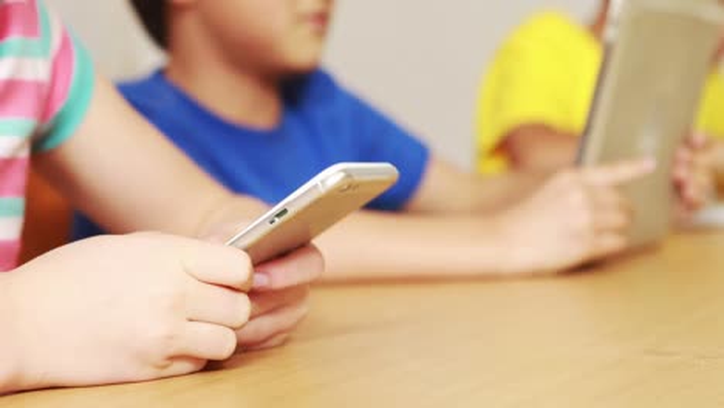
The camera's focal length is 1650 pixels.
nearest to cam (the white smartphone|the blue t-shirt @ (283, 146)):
the white smartphone
